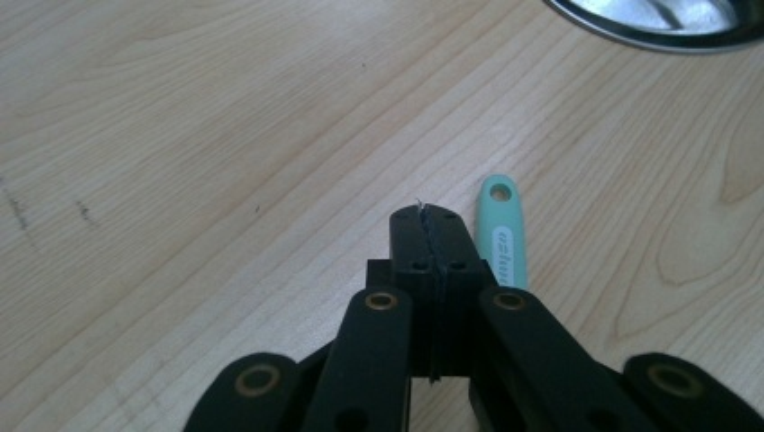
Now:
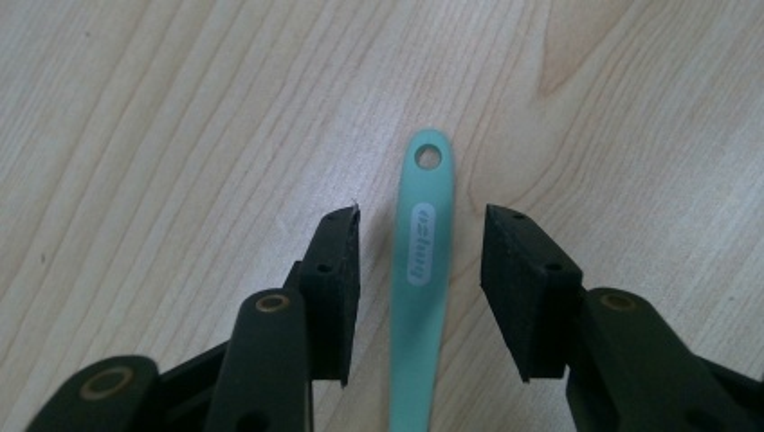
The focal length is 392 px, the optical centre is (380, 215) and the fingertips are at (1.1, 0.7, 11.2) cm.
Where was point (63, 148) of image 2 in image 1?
[312, 131]
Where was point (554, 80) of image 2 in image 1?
[732, 195]
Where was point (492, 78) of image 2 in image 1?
[681, 180]
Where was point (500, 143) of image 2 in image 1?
[686, 228]
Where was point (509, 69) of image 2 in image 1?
[695, 177]
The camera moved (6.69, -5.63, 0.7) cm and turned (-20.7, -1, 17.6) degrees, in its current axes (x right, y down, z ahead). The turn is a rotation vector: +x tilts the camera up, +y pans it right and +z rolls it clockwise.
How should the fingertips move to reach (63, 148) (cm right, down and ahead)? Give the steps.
Same point in image 1: (312, 131)
Lens distortion: small
With the camera's turn undone = (312, 131) rotated by (20.7, 1, -17.6) degrees = (260, -5)
Parallax in x = 260 - 63 = 197 px
Pixels from centre = 260 - 380 = -120 px
Depth = (focal length · move right - pixels from centre · move ahead) / parallax = (392 · 6.69 - (-120) · 0.7) / 197 = (2622.48 - (-84)) / 197 = 2706.48 / 197 = 13.7 cm
Right of the camera = (x - centre x) · depth / focal length = (63 - 380) · 13.7 / 392 = -11.1 cm
Down from the camera = (y - centre y) · depth / focal length = (148 - 215) · 13.7 / 392 = -2.3 cm
Offset = (right, down, depth) - fingertips = (-11.1, -2.3, 13.7) - (1.1, 0.7, 11.2) = (-12.2, -3.0, 2.5) cm
If I closed now, would that point be between the fingertips? no
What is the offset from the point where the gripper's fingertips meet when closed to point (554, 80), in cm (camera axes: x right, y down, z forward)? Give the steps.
Same point in image 1: (732, 195)
Lens distortion: small
With the camera's turn undone = (732, 195) rotated by (20.7, 1, -17.6) degrees = (749, -87)
Parallax in x = 749 - 554 = 195 px
Pixels from centre = 749 - 380 = 369 px
Depth = (focal length · move right - pixels from centre · move ahead) / parallax = (392 · 6.69 - 369 · 0.7) / 195 = (2622.48 - 258.3) / 195 = 2364.18 / 195 = 12.1 cm
Right of the camera = (x - centre x) · depth / focal length = (554 - 380) · 12.1 / 392 = 5.4 cm
Down from the camera = (y - centre y) · depth / focal length = (80 - 215) · 12.1 / 392 = -4.2 cm
Offset = (right, down, depth) - fingertips = (5.4, -4.2, 12.1) - (1.1, 0.7, 11.2) = (4.3, -4.9, 0.9) cm
If I closed now, would that point be between the fingertips? no
